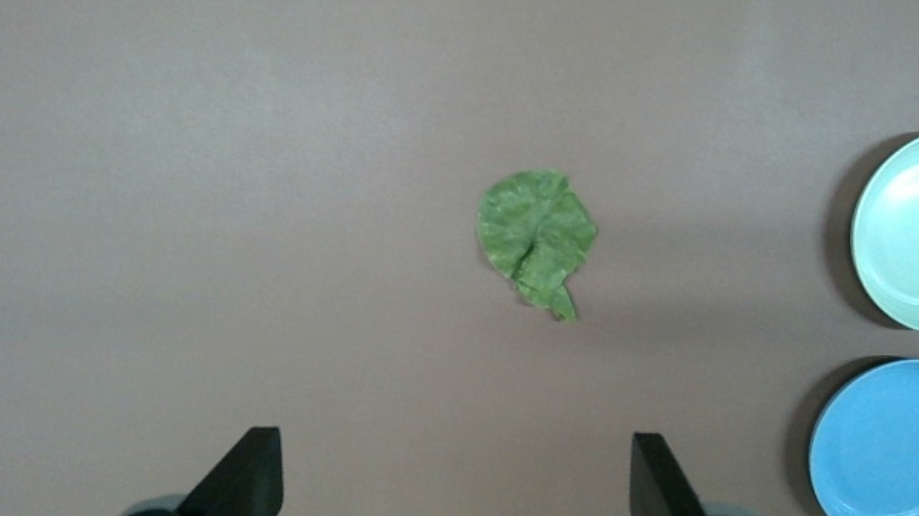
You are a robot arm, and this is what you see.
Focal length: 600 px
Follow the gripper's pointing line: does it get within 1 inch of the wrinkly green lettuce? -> Nope
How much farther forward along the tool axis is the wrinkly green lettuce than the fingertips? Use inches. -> Around 16.1 inches forward.
